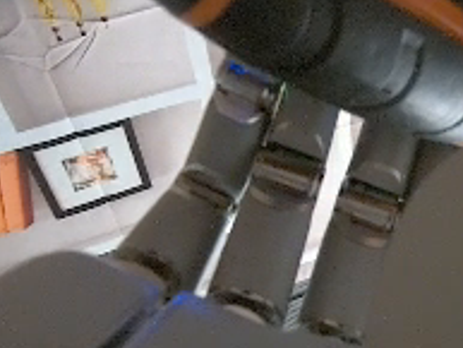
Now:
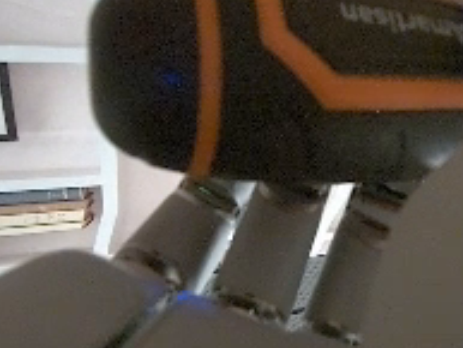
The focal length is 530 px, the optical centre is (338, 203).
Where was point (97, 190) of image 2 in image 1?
hidden
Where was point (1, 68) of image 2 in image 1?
[126, 124]
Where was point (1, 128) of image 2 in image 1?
[136, 179]
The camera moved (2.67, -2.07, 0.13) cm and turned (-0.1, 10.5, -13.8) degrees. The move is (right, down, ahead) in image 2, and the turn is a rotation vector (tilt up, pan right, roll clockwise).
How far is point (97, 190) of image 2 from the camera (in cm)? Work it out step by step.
In image 1: hidden, so can't triangulate
Depth ~ 64.7 cm
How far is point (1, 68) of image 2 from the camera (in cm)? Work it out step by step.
In image 1: (126, 124)
Lens distortion: small, but non-square pixels can throw off triangulation
Depth ~ 50.7 cm
